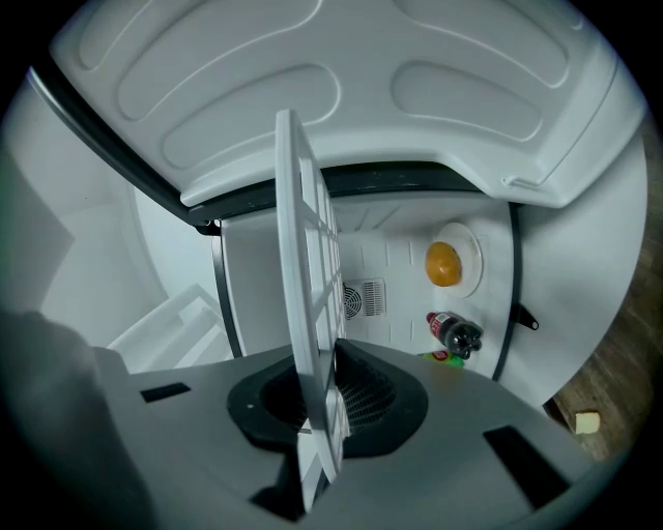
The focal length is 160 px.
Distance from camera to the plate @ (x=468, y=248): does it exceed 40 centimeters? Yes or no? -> No.
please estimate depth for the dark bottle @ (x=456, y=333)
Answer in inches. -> 8.2 inches.
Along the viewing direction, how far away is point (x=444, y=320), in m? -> 0.258 meters.
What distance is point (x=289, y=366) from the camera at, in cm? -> 6.6 centimeters.
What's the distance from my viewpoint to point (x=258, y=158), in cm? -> 9.4 centimeters.
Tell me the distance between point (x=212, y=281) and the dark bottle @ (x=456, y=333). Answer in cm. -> 101.1 centimeters.
